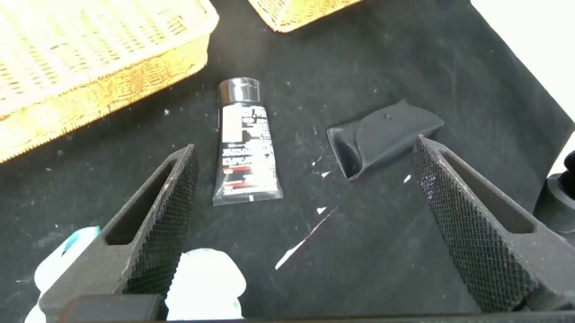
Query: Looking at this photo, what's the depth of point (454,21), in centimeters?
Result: roughly 58.5 centimeters
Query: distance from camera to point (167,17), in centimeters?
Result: roughly 34.5 centimeters
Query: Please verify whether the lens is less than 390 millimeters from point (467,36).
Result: no
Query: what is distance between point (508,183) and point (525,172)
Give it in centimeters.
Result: roughly 5.9 centimeters
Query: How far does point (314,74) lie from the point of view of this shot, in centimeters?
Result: roughly 40.2 centimeters
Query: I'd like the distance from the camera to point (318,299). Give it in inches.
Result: roughly 11.6 inches
